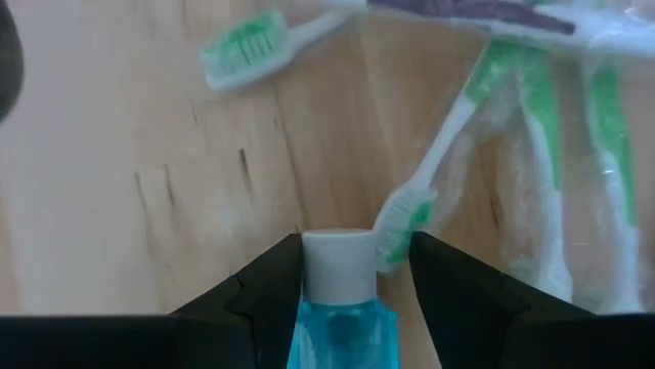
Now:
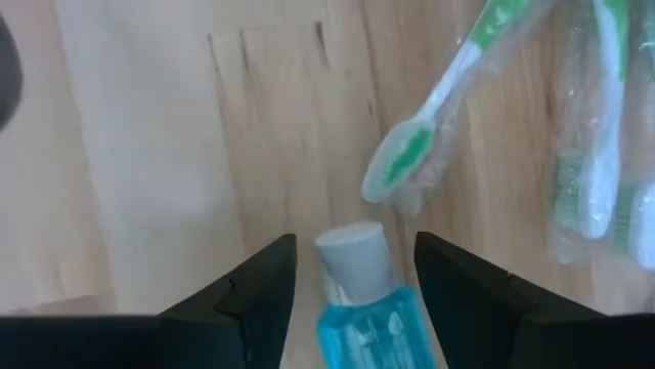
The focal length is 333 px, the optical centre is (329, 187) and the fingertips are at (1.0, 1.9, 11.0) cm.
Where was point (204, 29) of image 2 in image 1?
[131, 168]
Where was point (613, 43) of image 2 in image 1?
[545, 151]
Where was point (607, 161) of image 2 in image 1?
[559, 276]
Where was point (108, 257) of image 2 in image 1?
out of view
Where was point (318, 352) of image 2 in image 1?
out of view
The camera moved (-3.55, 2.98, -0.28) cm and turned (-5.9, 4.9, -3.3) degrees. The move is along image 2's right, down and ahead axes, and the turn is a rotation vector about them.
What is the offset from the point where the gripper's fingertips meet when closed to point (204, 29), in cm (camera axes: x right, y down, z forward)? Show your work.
In image 1: (131, 168)
Lens distortion: small
Corrected for the turn = (131, 168) rotated by (5.9, -4.9, 3.3) degrees = (90, 118)
Shift in x = 90 - 204 = -114 px
Pixels from centre = 90 - 329 = -239 px
Depth = (focal length * move right - pixels from centre * move ahead) / shift = (333 * (-3.55) - (-239) * (-0.28)) / (-114) = (-1182.15 - 66.92) / (-114) = -1249.07 / (-114) = 11.0 cm
Right of the camera = (x - centre x) * depth / focal length = (204 - 329) * 11.0 / 333 = -4.1 cm
Down from the camera = (y - centre y) * depth / focal length = (29 - 187) * 11.0 / 333 = -5.2 cm
Offset = (right, down, depth) - fingertips = (-4.1, -5.2, 11.0) - (1.0, 1.9, 11.0) = (-5.1, -7.1, 0.0) cm
Between the fingers? no
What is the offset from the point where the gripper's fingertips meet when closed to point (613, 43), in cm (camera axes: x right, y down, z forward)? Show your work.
In image 1: (545, 151)
Lens distortion: small
Corrected for the turn = (545, 151) rotated by (5.9, -4.9, 3.3) degrees = (512, 130)
Shift in x = 512 - 613 = -101 px
Pixels from centre = 512 - 329 = 183 px
Depth = (focal length * move right - pixels from centre * move ahead) / shift = (333 * (-3.55) - 183 * (-0.28)) / (-101) = (-1182.15 - (-51.24)) / (-101) = -1130.91 / (-101) = 11.2 cm
Right of the camera ~ 9.7 cm
Down from the camera ~ -4.9 cm
Offset = (right, down, depth) - fingertips = (9.7, -4.9, 11.2) - (1.0, 1.9, 11.0) = (8.7, -6.8, 0.2) cm
Between the fingers? no
